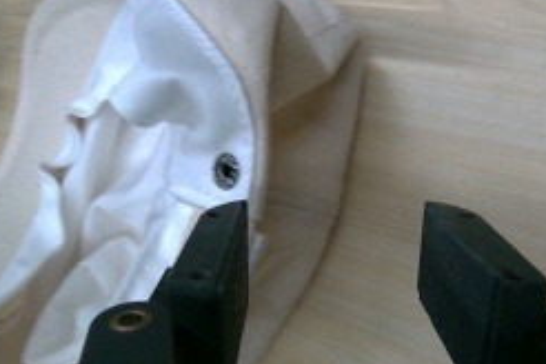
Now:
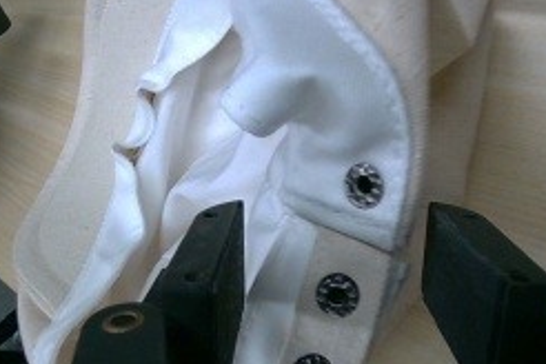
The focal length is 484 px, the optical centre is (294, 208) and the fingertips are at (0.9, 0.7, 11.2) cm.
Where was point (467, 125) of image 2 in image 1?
[340, 143]
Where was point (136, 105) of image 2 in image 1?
[65, 130]
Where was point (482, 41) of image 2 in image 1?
[348, 75]
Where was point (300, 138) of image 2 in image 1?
[180, 136]
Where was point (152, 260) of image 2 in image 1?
[69, 265]
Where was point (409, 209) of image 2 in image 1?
[257, 187]
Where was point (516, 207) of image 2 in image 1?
[384, 214]
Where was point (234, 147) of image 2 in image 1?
[147, 164]
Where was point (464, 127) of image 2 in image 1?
[338, 145]
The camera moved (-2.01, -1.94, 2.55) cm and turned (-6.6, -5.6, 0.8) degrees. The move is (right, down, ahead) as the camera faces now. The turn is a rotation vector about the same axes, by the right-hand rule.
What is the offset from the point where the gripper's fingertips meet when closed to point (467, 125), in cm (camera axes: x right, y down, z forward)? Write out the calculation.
Match in image 1: (340, 143)
Lens distortion: small
Without the rotation = (340, 143) rotated by (6.6, 5.6, -0.8) degrees = (389, 83)
Parallax in x = 389 - 467 = -78 px
Pixels from centre = 389 - 294 = 95 px
Depth = (focal length · move right - pixels from centre · move ahead) / parallax = (484 · (-2.01) - 95 · 2.55) / (-78) = (-972.84 - 242.25) / (-78) = -1215.09 / (-78) = 15.6 cm
Right of the camera = (x - centre x) · depth / focal length = (467 - 294) · 15.6 / 484 = 5.6 cm
Down from the camera = (y - centre y) · depth / focal length = (125 - 208) · 15.6 / 484 = -2.7 cm
From the fingertips = (right, down, depth) - fingertips = (5.6, -2.7, 15.6) - (0.9, 0.7, 11.2) = (4.7, -3.4, 4.4) cm
If I closed now, would that point be between the fingertips? no
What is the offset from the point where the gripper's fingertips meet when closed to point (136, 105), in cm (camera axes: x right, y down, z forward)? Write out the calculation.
Match in image 1: (65, 130)
Lens distortion: small
Without the rotation = (65, 130) rotated by (6.6, 5.6, -0.8) degrees = (114, 79)
Parallax in y = 79 - 105 = -26 px
Pixels from centre = 79 - 208 = -129 px
Depth = (focal length · move down - pixels from centre · move ahead) / parallax = (484 · (-1.94) - (-129) · 2.55) / (-26) = (-938.96 - (-328.95)) / (-26) = -610.01 / (-26) = 23.5 cm
Right of the camera = (x - centre x) · depth / focal length = (136 - 294) · 23.5 / 484 = -7.7 cm
Down from the camera = (y - centre y) · depth / focal length = (105 - 208) · 23.5 / 484 = -5.0 cm
From the fingertips = (right, down, depth) - fingertips = (-7.7, -5.0, 23.5) - (0.9, 0.7, 11.2) = (-8.6, -5.7, 12.3) cm
If I closed now, would that point be between the fingertips? no
